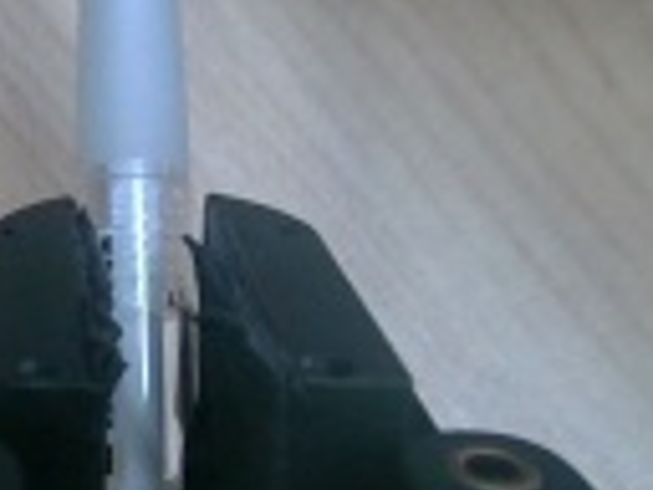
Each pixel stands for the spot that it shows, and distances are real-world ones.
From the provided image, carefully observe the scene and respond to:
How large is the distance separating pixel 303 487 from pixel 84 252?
28mm

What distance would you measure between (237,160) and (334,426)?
85 millimetres

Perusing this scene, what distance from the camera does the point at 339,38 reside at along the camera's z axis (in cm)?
16.5

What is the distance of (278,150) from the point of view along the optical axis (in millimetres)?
158

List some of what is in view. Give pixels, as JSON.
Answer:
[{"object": "clear pen", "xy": [140, 63]}]

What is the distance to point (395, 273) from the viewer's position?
0.15 m

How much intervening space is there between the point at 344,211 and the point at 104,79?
0.199ft

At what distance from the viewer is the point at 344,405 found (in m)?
0.08

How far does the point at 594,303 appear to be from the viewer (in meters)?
0.15

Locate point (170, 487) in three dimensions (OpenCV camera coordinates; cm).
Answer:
(-1.2, 1.9, 8.9)

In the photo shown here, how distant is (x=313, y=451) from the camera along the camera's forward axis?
7.6 centimetres

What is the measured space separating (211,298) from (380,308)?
0.212 ft

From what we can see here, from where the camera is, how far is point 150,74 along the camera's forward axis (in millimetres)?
100

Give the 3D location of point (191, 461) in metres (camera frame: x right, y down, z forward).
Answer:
(-0.011, 0.017, 0.090)

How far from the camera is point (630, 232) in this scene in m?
0.16
